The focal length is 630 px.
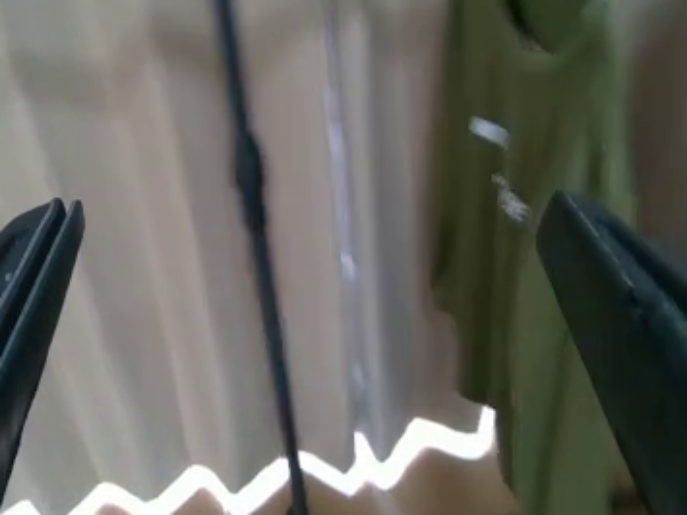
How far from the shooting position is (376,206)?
2.959ft

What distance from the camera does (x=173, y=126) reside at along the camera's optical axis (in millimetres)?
768

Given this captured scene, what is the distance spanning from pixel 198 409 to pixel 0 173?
510 mm

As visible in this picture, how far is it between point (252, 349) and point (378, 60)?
49.1 cm

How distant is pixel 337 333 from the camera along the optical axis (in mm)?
1014

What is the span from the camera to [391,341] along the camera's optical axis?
104.7 cm

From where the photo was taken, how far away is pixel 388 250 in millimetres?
941

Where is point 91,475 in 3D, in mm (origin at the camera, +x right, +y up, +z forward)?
(-451, -392, 1087)

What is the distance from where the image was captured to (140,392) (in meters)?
0.999

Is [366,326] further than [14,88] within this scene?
Yes

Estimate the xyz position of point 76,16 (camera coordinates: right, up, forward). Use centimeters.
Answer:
(-29.8, 27.1, 66.4)

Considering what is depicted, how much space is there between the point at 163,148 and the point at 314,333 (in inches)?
15.30

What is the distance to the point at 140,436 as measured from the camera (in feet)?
3.464

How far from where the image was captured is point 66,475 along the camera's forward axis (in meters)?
1.073

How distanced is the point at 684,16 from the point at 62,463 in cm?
116.7

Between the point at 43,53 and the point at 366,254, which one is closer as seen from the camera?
the point at 43,53

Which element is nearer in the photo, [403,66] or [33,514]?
[403,66]

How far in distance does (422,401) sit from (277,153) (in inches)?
22.03

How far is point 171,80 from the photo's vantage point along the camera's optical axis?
735 millimetres

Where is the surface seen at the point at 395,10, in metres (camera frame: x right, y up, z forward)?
(0.062, 0.298, 0.763)

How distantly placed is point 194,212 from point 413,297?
369 mm
